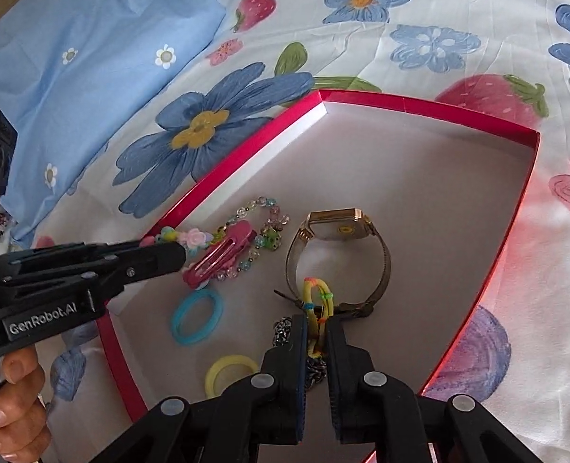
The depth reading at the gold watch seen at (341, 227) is 16.1 centimeters.
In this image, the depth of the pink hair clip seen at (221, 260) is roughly 19.1 centimeters.
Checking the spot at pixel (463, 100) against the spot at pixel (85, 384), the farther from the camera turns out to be the spot at pixel (463, 100).
